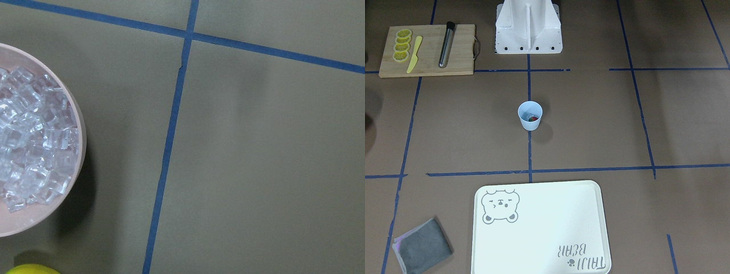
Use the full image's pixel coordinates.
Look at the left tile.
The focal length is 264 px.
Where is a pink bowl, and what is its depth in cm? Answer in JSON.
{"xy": [74, 177], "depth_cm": 27.2}
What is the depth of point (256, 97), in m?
0.371
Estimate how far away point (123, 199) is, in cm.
37.2
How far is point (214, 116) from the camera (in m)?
0.370
